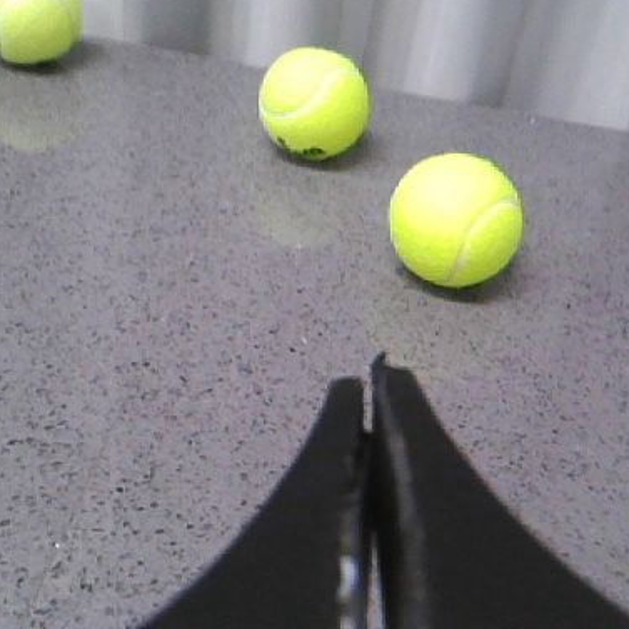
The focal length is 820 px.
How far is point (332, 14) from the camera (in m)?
0.621
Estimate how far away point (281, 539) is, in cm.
7.4
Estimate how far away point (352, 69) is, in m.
0.497
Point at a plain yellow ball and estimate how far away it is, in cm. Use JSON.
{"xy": [454, 204], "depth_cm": 38.7}
